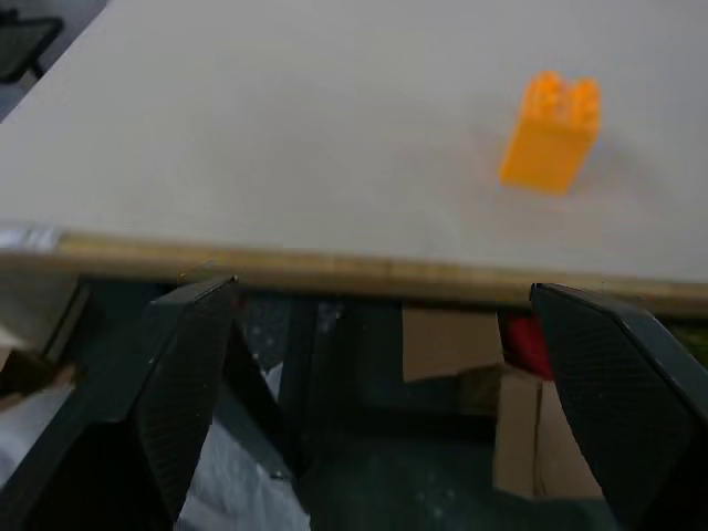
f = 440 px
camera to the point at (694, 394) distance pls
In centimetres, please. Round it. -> 6 centimetres
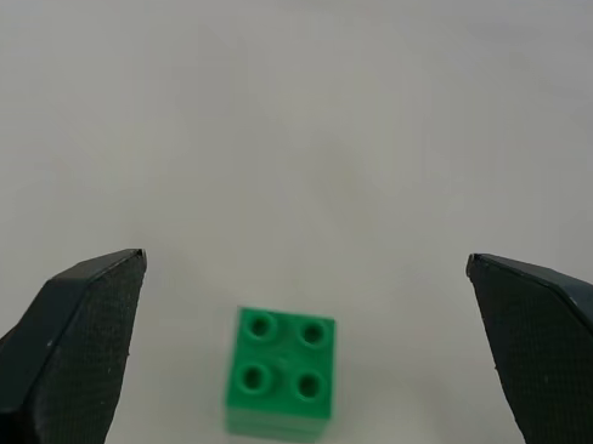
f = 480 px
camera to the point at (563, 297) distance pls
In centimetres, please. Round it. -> 7 centimetres
